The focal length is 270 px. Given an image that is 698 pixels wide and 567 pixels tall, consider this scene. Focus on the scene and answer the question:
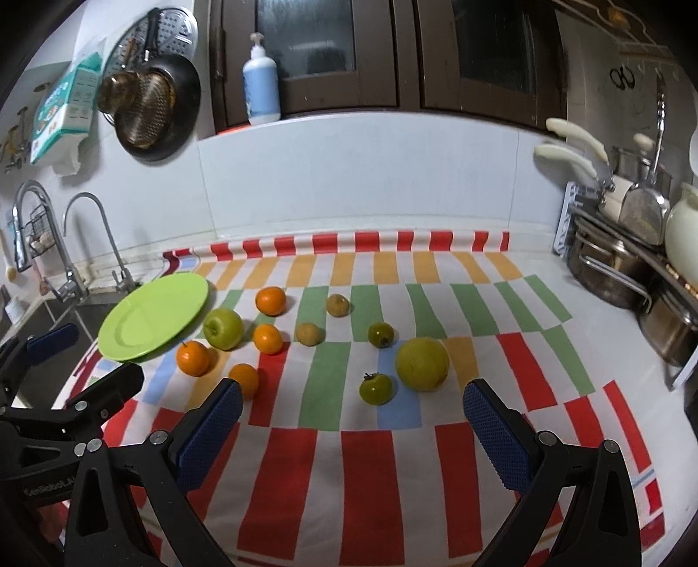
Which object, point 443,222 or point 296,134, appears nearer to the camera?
point 296,134

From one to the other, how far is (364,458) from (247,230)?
448 mm

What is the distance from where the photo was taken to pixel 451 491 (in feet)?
0.507

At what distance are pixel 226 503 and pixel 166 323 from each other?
0.284 metres

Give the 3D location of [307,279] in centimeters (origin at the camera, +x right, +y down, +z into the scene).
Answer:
(-7.0, -3.3, 41.4)

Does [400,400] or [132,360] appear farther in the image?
[132,360]

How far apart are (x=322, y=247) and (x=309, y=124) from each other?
0.732 ft

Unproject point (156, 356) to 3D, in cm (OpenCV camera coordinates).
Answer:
(-25.8, 7.4, 27.9)

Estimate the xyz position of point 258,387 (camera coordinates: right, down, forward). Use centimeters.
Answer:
(-9.1, 8.3, 23.6)

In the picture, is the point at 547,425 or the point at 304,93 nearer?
the point at 547,425

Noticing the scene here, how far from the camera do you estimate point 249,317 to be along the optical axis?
343 millimetres

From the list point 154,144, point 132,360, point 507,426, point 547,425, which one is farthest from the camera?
point 154,144

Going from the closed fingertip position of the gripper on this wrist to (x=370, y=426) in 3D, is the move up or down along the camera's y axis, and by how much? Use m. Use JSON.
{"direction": "down", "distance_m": 0.071}

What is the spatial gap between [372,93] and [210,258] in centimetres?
45.4

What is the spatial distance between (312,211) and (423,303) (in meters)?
0.260

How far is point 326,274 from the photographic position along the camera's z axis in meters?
0.422

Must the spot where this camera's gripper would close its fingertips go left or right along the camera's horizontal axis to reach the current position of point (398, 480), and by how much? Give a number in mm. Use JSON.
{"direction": "right", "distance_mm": 33}

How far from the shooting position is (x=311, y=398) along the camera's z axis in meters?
0.238

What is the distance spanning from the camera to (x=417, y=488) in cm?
16.2

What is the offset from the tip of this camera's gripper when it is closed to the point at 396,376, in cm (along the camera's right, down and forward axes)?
(4.2, 3.8, 12.6)

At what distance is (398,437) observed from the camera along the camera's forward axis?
200mm

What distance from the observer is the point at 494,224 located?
0.462m

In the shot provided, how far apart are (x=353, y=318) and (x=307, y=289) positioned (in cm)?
9.7

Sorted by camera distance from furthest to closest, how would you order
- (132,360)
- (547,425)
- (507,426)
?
(132,360)
(547,425)
(507,426)

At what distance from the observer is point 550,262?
43.7 centimetres

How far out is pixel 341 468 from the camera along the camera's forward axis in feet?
0.592

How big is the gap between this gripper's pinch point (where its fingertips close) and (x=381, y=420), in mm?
112
